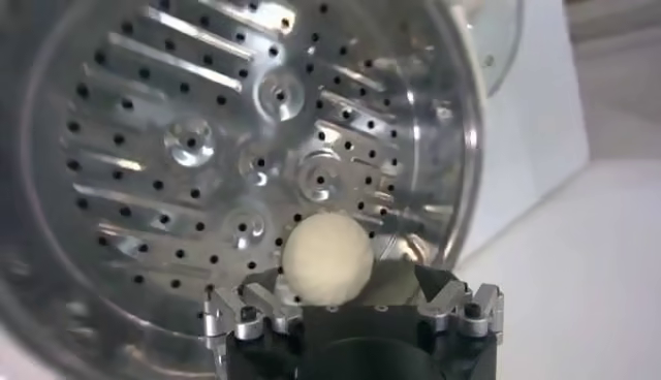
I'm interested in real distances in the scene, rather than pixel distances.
A straight line from the point at (560,321) to the point at (568,92) would be 40.4 centimetres long.
Along the camera's viewing axis, the point at (560,321) is 40.9 centimetres out.
Looking through the camera, the point at (568,92) is about 59.1 centimetres away.
Measured in 3D, the distance from the point at (485,82) to the point at (183,127) is 45.5 centimetres.
The distance between the camera and the point at (72,302) comes out to 20.2 centimetres.
The distance between the camera and the point at (183,127) comes out to 23.3 centimetres.
